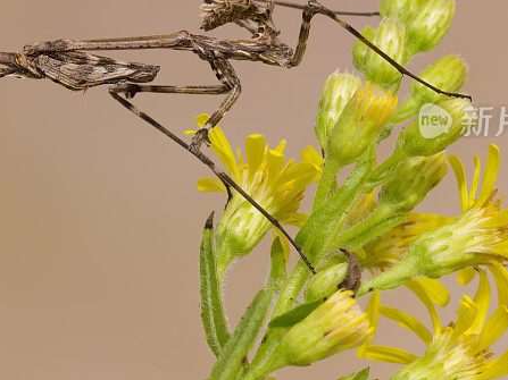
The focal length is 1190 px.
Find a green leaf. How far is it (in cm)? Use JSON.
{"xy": [211, 294], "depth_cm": 10.5}
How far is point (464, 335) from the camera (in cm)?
11.0
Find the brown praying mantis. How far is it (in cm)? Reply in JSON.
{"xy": [208, 48], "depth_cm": 12.2}
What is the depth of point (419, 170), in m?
0.110
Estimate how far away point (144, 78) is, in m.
0.122
